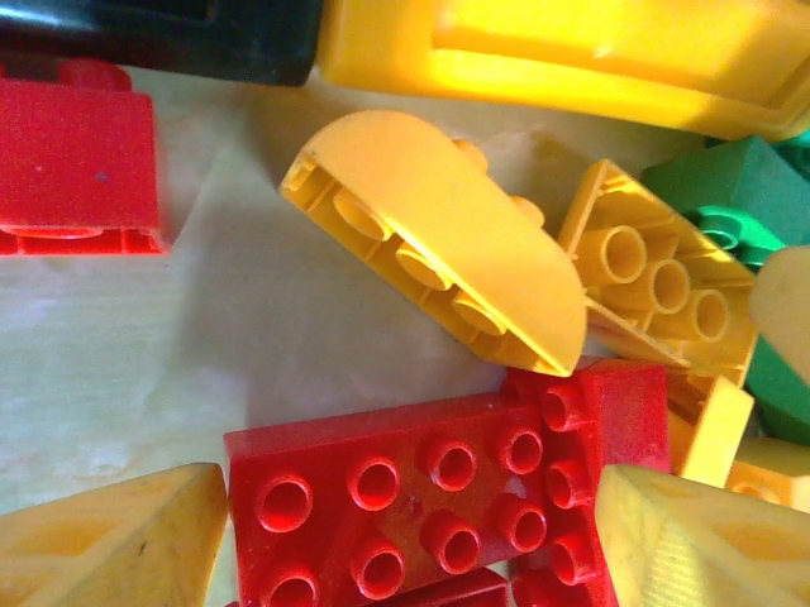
How far away does the hollow orange block seen at (400, 192) sit from the point where this was shot, in mm?
about 83 mm
How long is the hollow orange block seen at (400, 192) in reality, in mm?
about 61 mm
At what distance from the camera does the green block seen at (738, 190) appear, in mm?
about 115 mm
